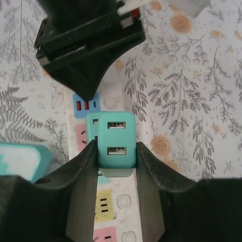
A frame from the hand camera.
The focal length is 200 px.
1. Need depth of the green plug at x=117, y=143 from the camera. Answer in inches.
5.0
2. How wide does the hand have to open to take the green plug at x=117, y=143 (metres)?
0.025
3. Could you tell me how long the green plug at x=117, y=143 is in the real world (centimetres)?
4.5
